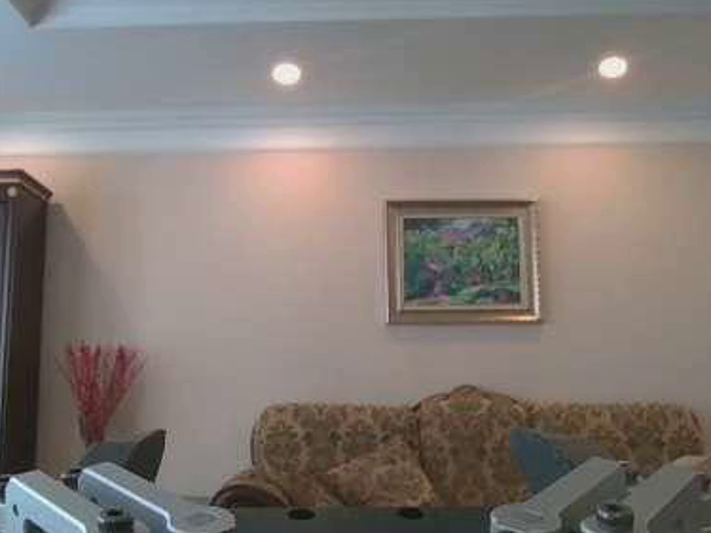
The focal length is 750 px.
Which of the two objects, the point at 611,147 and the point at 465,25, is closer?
the point at 465,25

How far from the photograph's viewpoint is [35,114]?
3912 mm

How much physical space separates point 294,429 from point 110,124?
6.262 ft

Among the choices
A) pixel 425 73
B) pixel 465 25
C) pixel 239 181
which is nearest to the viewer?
pixel 465 25

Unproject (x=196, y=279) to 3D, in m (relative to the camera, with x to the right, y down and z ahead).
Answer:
(-0.831, 0.070, 3.834)

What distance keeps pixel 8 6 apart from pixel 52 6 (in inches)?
7.59

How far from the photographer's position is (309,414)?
347.7cm

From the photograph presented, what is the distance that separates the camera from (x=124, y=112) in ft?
12.912

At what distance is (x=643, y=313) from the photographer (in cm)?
390.0

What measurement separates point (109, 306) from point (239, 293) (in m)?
0.683

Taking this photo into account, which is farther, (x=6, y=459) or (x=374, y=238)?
(x=374, y=238)

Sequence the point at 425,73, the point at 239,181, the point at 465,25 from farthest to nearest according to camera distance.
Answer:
the point at 239,181
the point at 425,73
the point at 465,25

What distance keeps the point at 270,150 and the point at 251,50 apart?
0.767 metres

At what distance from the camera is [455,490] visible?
10.891 feet

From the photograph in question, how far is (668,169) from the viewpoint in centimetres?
404.9

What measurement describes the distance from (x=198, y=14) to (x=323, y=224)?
4.288 feet

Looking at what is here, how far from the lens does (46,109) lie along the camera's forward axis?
3.871 metres

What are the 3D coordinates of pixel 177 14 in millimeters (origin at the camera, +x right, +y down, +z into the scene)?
(-729, -1028, 3000)

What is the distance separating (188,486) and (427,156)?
2070 mm

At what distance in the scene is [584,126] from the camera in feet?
13.359

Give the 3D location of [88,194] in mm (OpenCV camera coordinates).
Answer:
(-1429, -384, 3894)

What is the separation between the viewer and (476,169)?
13.149 feet

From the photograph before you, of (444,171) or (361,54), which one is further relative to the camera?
(444,171)
